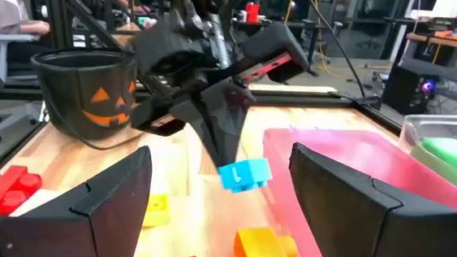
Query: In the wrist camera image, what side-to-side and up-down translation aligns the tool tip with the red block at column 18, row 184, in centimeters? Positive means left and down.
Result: +23.0, +13.1
